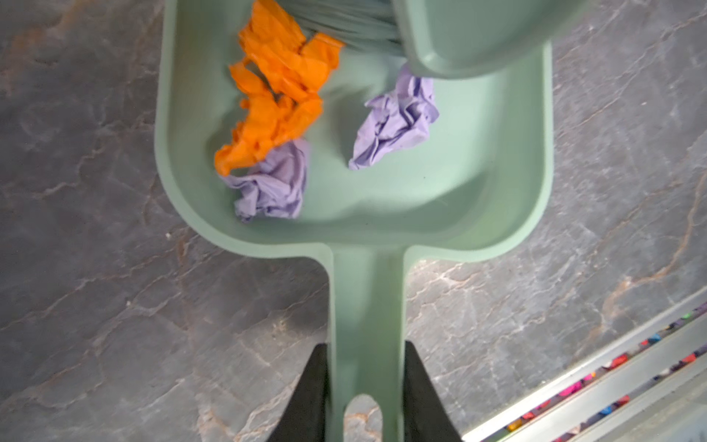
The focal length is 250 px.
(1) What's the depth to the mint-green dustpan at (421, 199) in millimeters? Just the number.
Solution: 118
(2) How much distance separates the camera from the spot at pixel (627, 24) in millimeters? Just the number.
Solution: 128
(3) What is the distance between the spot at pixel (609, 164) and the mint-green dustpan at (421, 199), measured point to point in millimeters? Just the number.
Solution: 113
